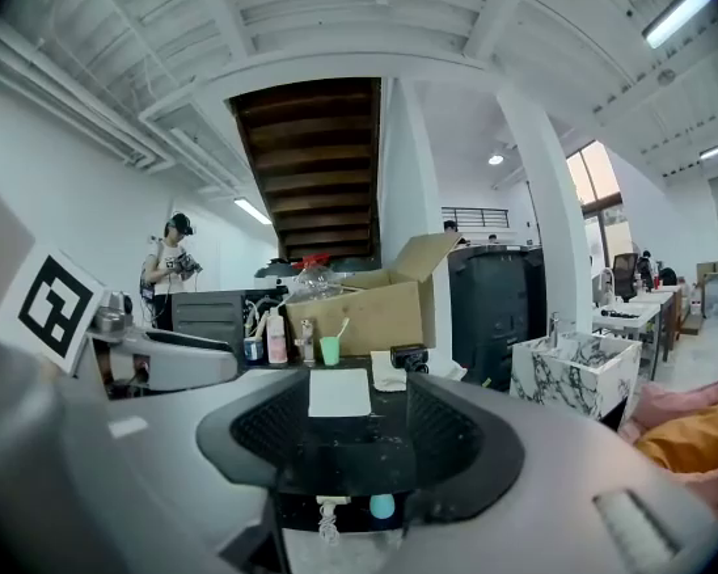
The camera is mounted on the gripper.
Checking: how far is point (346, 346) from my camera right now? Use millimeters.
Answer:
787 millimeters.
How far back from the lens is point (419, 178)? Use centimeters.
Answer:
103.0 centimeters.
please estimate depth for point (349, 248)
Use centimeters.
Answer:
281.6 centimeters.
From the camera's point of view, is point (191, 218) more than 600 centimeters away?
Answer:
No.
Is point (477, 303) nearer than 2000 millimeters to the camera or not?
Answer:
Yes.
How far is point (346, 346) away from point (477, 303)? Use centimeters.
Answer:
79.9 centimeters.
